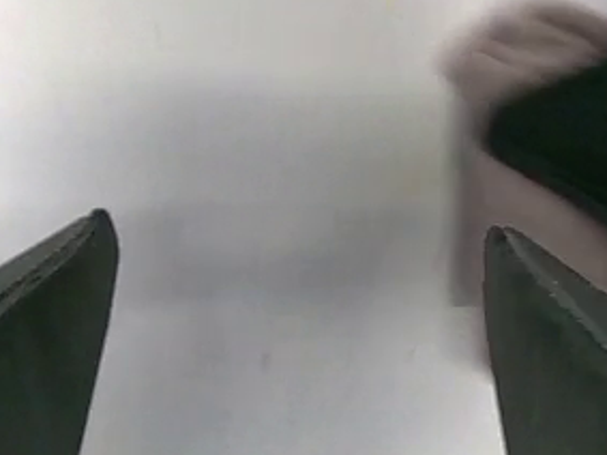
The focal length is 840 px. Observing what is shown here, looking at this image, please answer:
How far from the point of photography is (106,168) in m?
0.206

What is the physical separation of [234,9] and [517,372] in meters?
0.125

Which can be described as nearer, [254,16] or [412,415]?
[254,16]

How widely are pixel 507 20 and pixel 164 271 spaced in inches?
4.70

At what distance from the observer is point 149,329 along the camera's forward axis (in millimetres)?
219

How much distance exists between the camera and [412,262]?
243 mm

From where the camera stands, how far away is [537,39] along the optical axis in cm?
22.9

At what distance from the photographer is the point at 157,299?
21.8 centimetres

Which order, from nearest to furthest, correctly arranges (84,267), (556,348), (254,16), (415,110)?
1. (556,348)
2. (84,267)
3. (254,16)
4. (415,110)

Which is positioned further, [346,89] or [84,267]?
[346,89]

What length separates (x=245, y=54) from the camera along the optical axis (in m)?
0.212

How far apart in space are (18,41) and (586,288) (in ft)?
0.464

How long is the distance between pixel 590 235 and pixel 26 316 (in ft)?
0.471

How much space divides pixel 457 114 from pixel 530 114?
0.038 meters

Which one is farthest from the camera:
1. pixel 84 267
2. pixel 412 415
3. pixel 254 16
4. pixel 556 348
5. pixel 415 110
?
pixel 412 415

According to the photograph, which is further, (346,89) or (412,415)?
(412,415)

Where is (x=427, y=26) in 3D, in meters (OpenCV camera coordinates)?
(0.035, -0.056, 0.229)

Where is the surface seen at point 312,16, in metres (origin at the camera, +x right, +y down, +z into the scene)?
(0.002, -0.056, 0.217)

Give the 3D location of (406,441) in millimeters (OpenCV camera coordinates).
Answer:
(31, 62, 255)

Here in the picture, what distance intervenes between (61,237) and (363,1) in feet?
0.391

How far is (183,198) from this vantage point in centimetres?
21.5

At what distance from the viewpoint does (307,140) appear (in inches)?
8.80

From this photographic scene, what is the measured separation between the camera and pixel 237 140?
0.217 m
